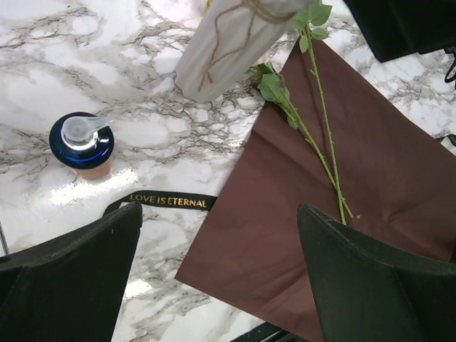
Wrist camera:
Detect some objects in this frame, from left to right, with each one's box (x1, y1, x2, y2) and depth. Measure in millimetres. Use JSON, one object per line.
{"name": "black ribbon", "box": [103, 190, 217, 216], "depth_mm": 409}
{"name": "white vase", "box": [175, 0, 314, 103], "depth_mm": 275}
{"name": "brown wrapping paper", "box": [176, 42, 456, 342], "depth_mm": 616}

